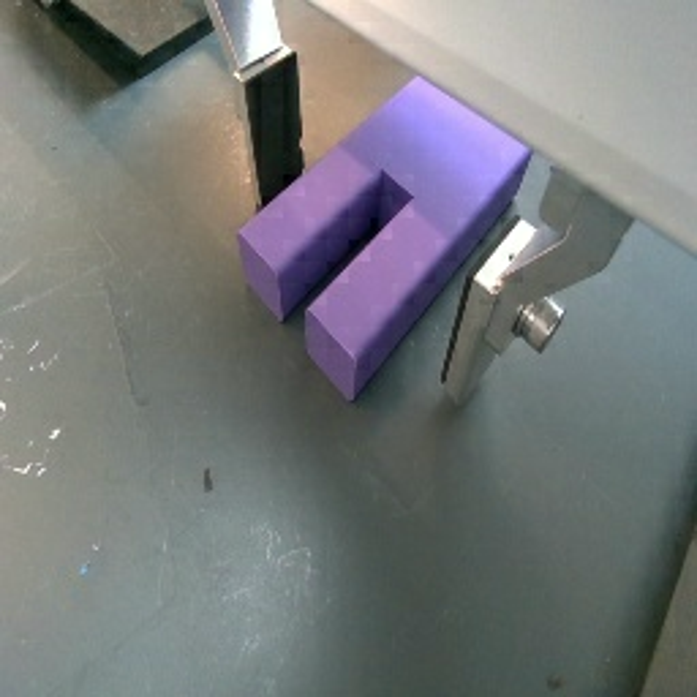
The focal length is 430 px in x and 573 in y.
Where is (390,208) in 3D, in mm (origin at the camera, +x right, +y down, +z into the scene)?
(18, -38, 154)

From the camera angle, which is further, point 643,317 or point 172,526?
point 643,317

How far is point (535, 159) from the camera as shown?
0.610 feet

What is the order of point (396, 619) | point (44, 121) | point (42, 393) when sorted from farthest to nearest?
point (44, 121) > point (42, 393) > point (396, 619)

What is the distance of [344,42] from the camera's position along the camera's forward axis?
0.22 meters

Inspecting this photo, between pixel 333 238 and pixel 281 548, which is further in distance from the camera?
pixel 333 238

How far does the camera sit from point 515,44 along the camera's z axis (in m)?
0.07

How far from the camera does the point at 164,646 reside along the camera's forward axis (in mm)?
106

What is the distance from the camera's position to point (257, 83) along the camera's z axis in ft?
0.46

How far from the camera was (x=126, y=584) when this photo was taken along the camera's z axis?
0.11 m

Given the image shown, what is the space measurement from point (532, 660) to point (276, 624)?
6.6 centimetres

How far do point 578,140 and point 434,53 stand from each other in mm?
28

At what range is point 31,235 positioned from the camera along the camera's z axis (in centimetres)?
15.9

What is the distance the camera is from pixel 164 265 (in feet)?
0.51

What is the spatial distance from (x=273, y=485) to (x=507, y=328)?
7.3 cm

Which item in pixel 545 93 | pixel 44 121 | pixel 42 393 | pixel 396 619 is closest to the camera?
pixel 545 93

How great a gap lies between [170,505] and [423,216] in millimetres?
103

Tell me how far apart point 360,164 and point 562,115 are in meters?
0.09

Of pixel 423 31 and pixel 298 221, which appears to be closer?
pixel 423 31

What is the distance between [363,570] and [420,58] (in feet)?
0.31

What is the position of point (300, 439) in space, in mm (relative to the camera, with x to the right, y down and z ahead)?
(-12, 21, 130)

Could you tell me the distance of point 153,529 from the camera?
0.12 meters

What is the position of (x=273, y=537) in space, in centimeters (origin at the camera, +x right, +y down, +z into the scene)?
(-1.9, 4.0, 11.8)
